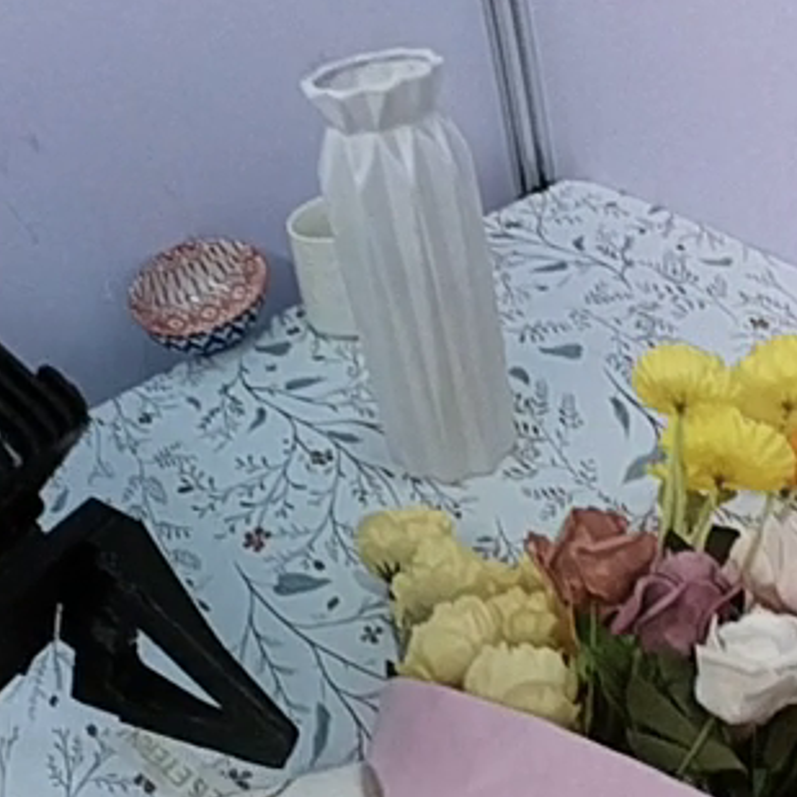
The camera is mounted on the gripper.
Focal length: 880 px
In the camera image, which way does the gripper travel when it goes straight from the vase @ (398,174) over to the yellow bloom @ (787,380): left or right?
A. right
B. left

A.

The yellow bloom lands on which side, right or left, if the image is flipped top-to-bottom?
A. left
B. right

B.

